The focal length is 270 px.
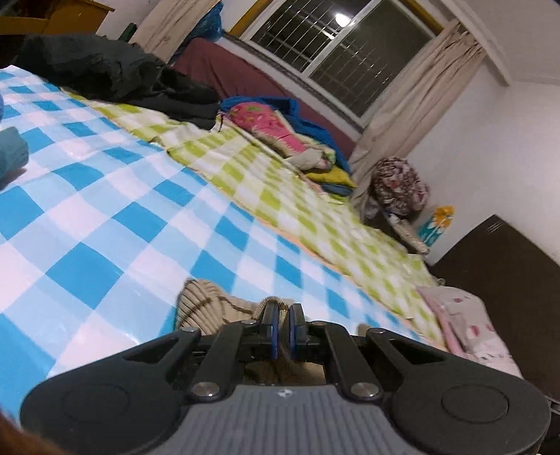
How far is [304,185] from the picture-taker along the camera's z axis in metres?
1.10

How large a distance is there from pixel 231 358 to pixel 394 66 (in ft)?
8.86

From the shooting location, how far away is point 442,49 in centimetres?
169.4

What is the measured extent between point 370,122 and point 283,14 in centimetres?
130.0

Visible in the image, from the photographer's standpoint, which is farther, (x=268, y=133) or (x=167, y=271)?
(x=268, y=133)

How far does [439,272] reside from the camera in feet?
4.70

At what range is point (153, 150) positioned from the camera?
45.0 cm

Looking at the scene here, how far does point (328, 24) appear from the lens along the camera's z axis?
1925 millimetres

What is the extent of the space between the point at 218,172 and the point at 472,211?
5.960 feet

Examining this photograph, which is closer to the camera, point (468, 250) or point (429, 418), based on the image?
point (429, 418)

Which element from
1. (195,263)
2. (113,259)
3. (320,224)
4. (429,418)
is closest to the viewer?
(429,418)

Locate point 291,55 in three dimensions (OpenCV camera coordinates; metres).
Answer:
(0.097, -1.528, 2.058)

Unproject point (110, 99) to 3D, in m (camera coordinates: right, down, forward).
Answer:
(-0.399, -0.310, 0.500)

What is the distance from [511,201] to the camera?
1.32 meters

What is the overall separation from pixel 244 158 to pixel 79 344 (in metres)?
0.72

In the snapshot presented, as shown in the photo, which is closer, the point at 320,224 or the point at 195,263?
the point at 195,263

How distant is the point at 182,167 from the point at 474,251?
5.157 ft

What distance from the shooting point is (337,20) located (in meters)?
1.90

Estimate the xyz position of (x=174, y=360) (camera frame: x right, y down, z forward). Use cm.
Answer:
(-3.2, 3.9, 6.9)

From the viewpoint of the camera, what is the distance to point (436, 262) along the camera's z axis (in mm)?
1505

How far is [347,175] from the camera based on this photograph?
74.85 inches

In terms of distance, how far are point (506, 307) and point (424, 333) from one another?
66.0 centimetres

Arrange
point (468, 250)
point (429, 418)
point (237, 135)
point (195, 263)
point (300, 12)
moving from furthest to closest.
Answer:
point (300, 12) → point (468, 250) → point (237, 135) → point (195, 263) → point (429, 418)
